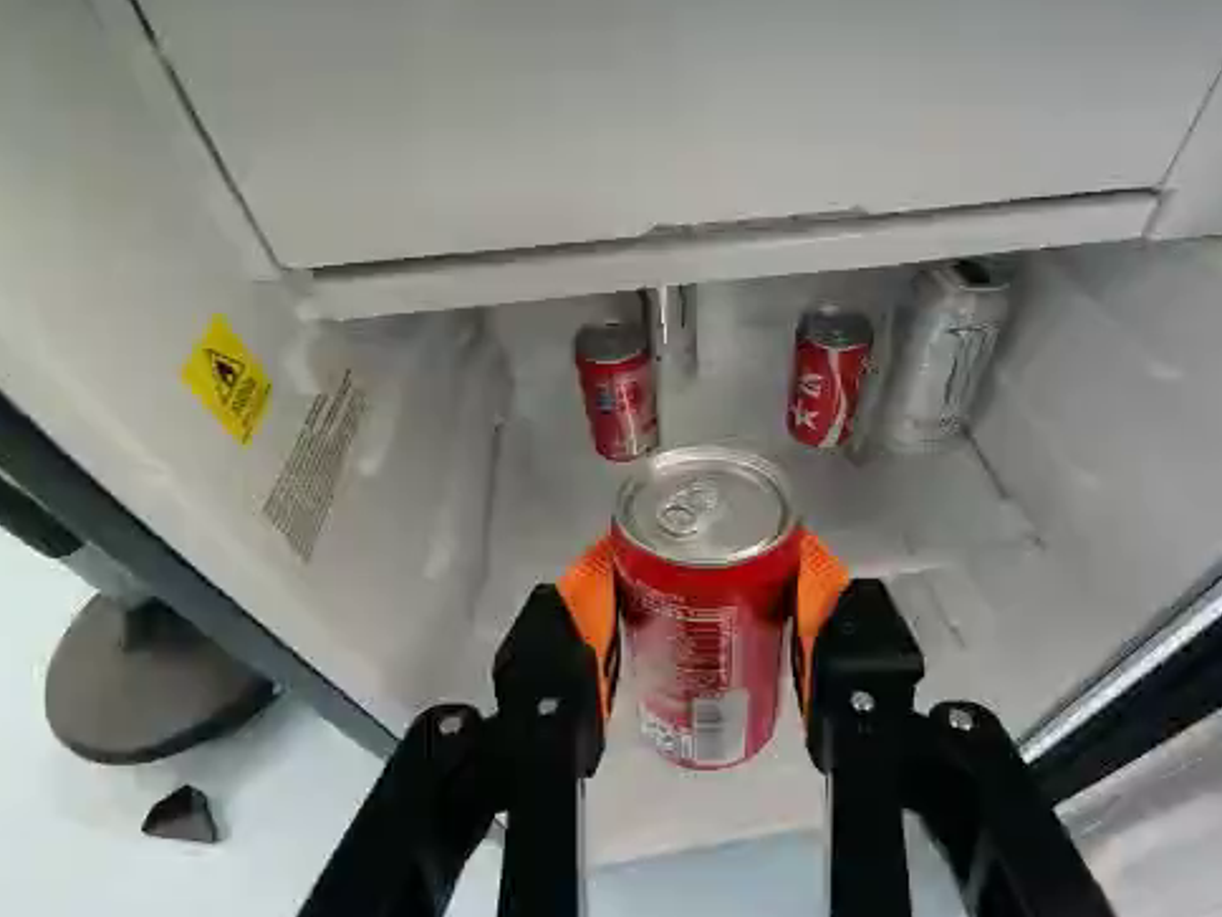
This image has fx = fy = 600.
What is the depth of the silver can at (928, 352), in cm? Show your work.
Actual size ≈ 6.8 cm
Endpoints: (891, 339), (984, 373)
Apparent size = √((984 − 891)² + (373 − 339)²) = 99 px
Distance = focal length × actual size / apparent size = 600 × 6.8 / 99 = 41.2 cm
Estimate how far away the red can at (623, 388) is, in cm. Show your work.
Actual size ≈ 5.0 cm
Endpoints: (583, 397), (652, 383)
Apparent size = √((652 − 583)² + (397 − 383)²) = 70 px
Distance = focal length × actual size / apparent size = 600 × 5.0 / 70 = 42.9 cm
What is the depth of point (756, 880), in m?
0.624
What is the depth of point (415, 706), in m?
0.287
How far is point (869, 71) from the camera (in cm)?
18.6
